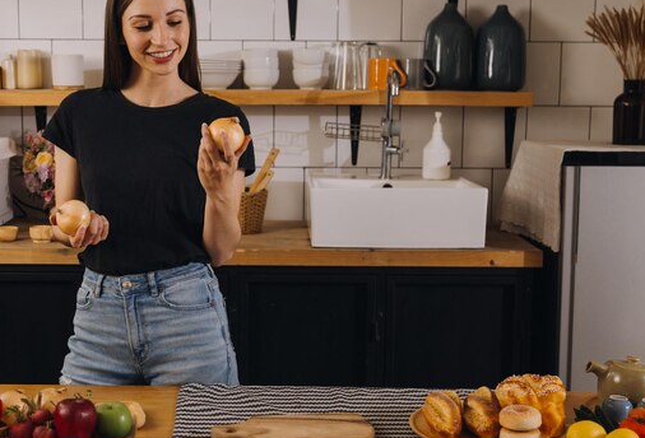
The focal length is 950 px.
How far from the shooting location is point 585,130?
3.71m

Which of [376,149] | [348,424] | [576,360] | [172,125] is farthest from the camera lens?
[376,149]

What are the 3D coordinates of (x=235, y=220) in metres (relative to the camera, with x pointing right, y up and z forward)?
(-0.18, 0.00, 1.92)

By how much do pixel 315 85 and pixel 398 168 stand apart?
0.47m

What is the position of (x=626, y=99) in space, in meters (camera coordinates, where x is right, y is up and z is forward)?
(1.03, 0.40, 3.24)

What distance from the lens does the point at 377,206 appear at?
3070 mm

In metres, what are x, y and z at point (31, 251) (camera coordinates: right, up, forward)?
(-0.94, -0.11, 3.06)

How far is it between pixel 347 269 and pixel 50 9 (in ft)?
5.09

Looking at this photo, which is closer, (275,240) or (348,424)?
(348,424)

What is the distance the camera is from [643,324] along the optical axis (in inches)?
121

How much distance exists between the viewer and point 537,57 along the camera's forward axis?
367 cm

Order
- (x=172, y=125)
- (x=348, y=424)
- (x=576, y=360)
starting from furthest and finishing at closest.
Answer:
(x=576, y=360), (x=172, y=125), (x=348, y=424)

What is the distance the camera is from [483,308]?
3164mm

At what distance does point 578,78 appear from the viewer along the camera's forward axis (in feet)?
12.1

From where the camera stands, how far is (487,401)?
5.12 ft

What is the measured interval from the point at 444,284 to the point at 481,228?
0.22 metres

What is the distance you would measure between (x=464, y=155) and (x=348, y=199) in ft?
2.71

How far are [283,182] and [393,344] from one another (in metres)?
0.87

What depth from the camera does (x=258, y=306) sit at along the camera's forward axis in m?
3.15

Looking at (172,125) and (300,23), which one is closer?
(172,125)

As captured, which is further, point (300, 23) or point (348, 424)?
point (300, 23)

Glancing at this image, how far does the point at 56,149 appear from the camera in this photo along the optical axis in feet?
6.73

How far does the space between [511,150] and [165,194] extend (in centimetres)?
206
